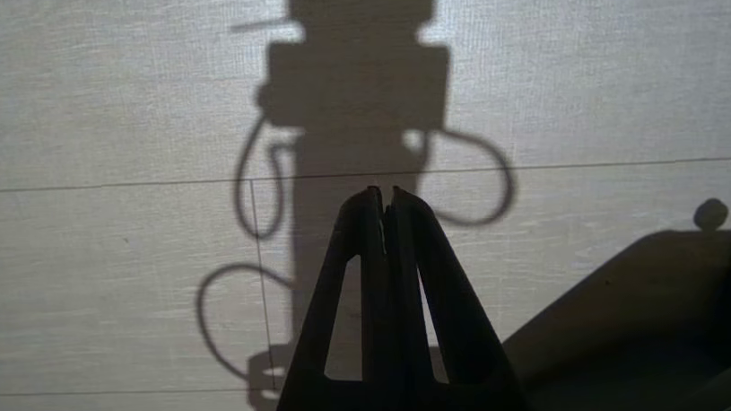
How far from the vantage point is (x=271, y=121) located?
1.420ft

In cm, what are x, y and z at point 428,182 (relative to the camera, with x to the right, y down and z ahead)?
(4.7, -1.7, 45.4)

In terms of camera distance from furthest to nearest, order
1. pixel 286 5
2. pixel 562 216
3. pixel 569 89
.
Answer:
1. pixel 562 216
2. pixel 569 89
3. pixel 286 5

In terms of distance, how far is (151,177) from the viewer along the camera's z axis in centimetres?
44.4

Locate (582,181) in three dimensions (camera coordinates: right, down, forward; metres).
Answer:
(0.166, -0.018, 0.458)

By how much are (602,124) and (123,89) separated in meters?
0.355

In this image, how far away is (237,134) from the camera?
1.427 ft

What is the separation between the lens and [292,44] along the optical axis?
1.364 feet

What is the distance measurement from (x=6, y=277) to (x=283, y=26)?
0.314 m

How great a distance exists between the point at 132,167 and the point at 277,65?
5.44 inches

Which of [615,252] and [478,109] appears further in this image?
[615,252]

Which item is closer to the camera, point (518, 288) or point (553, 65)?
point (553, 65)

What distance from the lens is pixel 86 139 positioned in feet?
1.419

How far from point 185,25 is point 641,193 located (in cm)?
36.5

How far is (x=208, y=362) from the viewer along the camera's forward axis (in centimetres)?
50.3

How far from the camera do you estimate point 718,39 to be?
426 millimetres

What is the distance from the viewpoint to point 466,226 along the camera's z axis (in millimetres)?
467

